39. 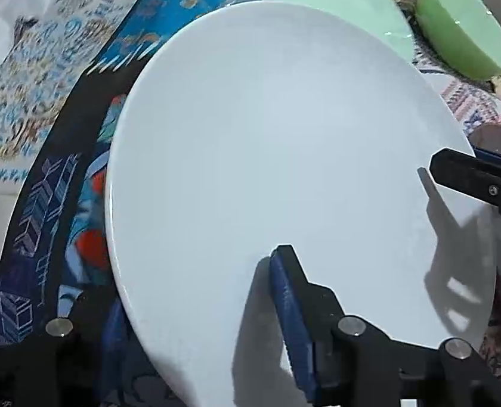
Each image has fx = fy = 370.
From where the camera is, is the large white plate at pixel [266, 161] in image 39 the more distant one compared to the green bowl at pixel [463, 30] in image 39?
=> No.
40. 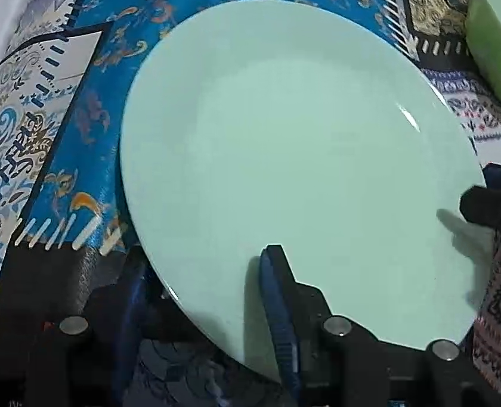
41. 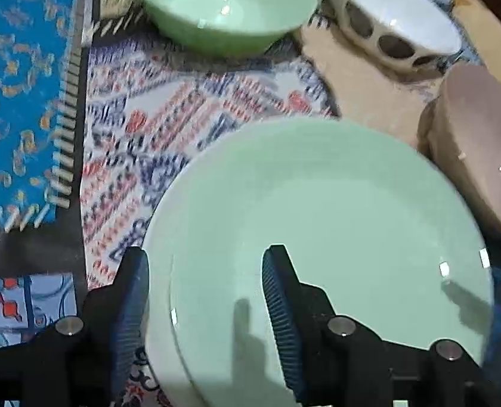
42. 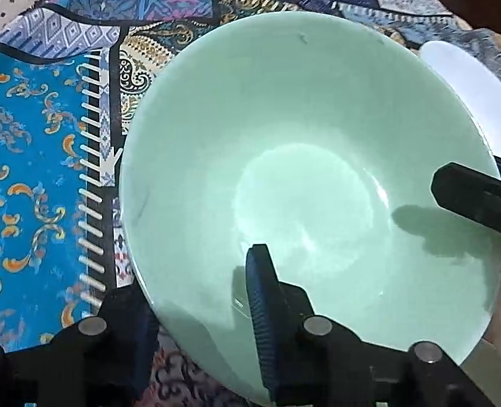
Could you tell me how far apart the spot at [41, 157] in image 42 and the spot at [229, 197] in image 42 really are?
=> Roughly 12.6 cm.
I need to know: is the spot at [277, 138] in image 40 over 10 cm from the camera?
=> Yes.
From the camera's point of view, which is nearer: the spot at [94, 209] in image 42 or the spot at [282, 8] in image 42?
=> The spot at [94, 209] in image 42.
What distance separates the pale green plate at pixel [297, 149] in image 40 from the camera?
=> Roughly 15.1 cm.
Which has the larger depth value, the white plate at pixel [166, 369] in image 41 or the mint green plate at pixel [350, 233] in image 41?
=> The mint green plate.
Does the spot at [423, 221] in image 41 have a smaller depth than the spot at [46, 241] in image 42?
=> No.
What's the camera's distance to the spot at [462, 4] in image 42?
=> Roughly 175.2 cm.
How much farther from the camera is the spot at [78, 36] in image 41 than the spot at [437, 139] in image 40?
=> 6.5 cm.
